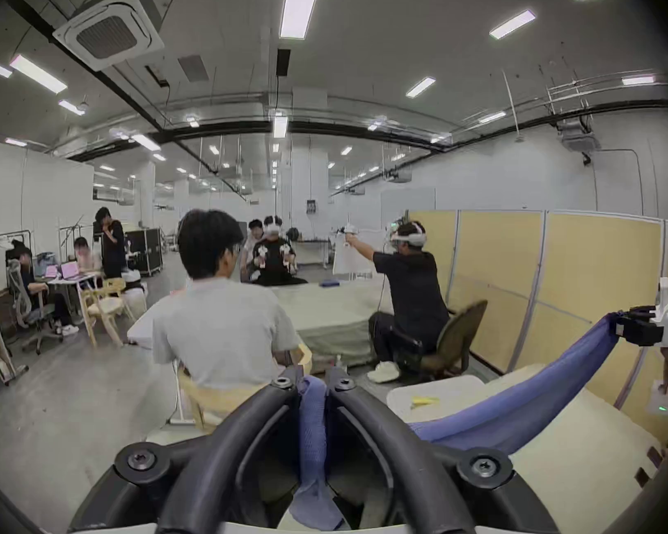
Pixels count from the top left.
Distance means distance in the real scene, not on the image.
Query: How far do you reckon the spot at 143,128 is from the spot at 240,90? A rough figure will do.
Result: 287 centimeters
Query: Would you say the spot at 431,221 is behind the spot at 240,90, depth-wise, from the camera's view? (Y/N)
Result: N
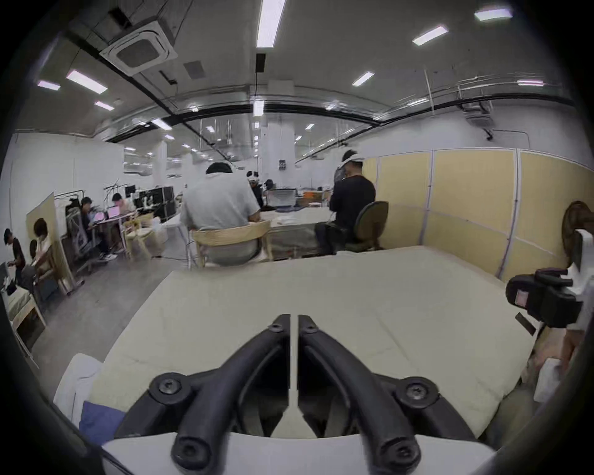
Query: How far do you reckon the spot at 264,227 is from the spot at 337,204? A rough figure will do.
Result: 78 centimeters
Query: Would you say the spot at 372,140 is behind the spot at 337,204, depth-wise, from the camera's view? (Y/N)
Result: Y
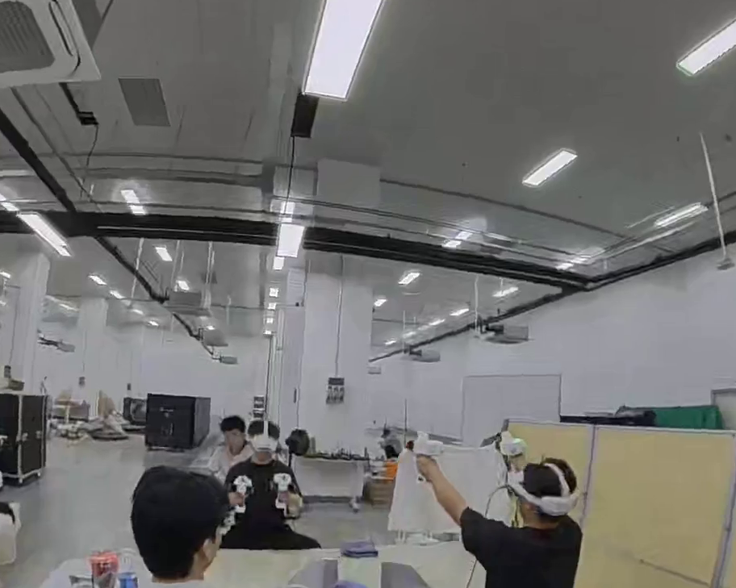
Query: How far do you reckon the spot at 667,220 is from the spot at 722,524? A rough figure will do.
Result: 775 centimeters
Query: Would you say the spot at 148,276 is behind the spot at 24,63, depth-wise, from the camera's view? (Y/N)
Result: Y
